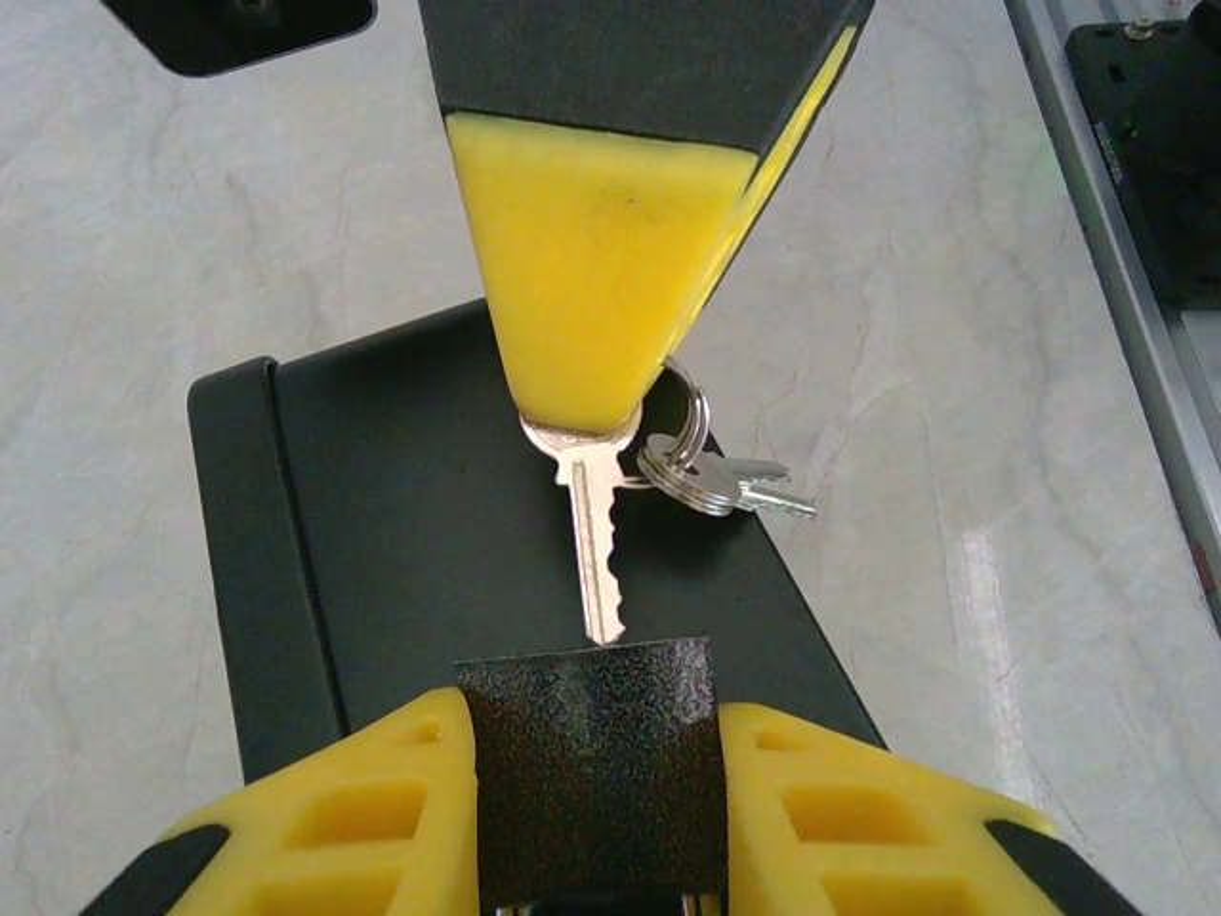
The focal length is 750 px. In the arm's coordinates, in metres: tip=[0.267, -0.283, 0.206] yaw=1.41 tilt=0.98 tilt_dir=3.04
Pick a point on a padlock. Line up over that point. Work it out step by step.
Padlock: pixel (596, 773)
Where the gripper would land: (606, 744)
Offset right in the image ~ 0.000 m
Offset up in the image ~ -0.005 m
Image right, in the arm's axes = (cos(yaw), sin(yaw)) = (cos(1.41), sin(1.41)) = (0.160, 0.987)
Image up, in the arm's axes = (-sin(yaw), cos(yaw)) = (-0.987, 0.160)
Move = offset right * image right + offset up * image up = 0.000 * (0.160, 0.987) + (-0.005) * (-0.987, 0.160) = (0.005, -0.001) m
New position = tip + move = (0.267, -0.283) + (0.005, -0.001) = (0.272, -0.284) m
Length of the move = sqrt(0.005**2 + (-0.001)**2) = 0.005 m
Lined up before the move (within 0.02 m)? 0.005 < 0.02, so yes
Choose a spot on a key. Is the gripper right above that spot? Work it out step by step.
Key: pixel (598, 542)
Where the gripper would land: (606, 744)
Offset right in the image ~ 0.000 m
Offset up in the image ~ 0.023 m
Image right, in the arm's axes = (cos(yaw), sin(yaw)) = (cos(1.41), sin(1.41)) = (0.160, 0.987)
Image up, in the arm's axes = (-sin(yaw), cos(yaw)) = (-0.987, 0.160)
Move = offset right * image right + offset up * image up = 0.000 * (0.160, 0.987) + 0.023 * (-0.987, 0.160) = (-0.023, 0.004) m
New position = tip + move = (0.267, -0.283) + (-0.023, 0.004) = (0.244, -0.279) m
Length of the move = sqrt((-0.023)**2 + 0.004**2) = 0.023 m
Lined up (within 0.02 m)? 0.023 >= 0.02, so no
